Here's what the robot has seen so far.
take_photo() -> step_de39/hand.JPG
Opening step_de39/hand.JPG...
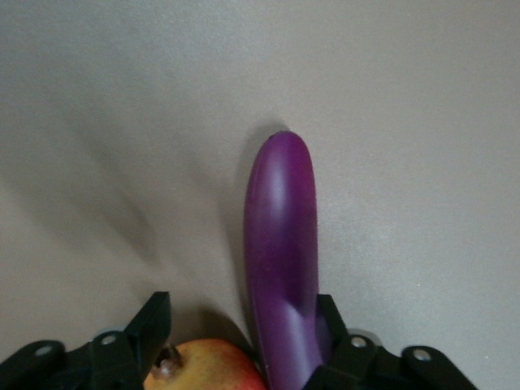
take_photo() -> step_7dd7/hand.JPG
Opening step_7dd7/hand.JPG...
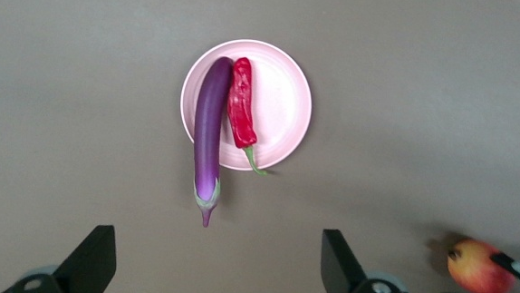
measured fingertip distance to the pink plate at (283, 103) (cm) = 40
